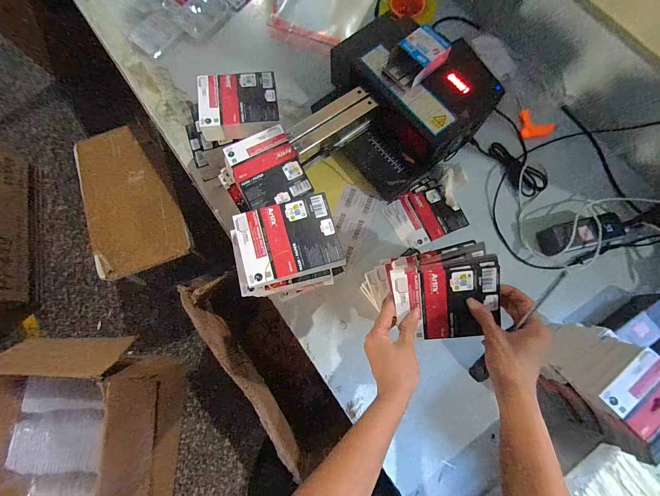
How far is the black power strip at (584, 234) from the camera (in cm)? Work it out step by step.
Endpoints: (537, 244), (623, 225)
Physical size ≈ 17.0 cm
Size in the image = sqrt((623 - 537)^2 + (244 - 225)^2) = 88 px
Focal length ≈ 300 px
Depth = focal length * physical size / size in the image = 300 * 17.0 / 88 = 58.0 cm
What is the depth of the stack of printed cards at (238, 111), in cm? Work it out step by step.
Endpoints: (197, 106), (278, 106)
Physical size ≈ 13.8 cm
Size in the image = 278 - 197 = 81 px
Depth = focal length * physical size / size in the image = 300 * 13.8 / 81 = 51.1 cm
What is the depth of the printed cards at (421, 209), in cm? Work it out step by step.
Endpoints: (405, 245), (460, 208)
Physical size ≈ 13.7 cm
Size in the image = sqrt((460 - 405)^2 + (245 - 208)^2) = 66 px
Depth = focal length * physical size / size in the image = 300 * 13.7 / 66 = 62.3 cm
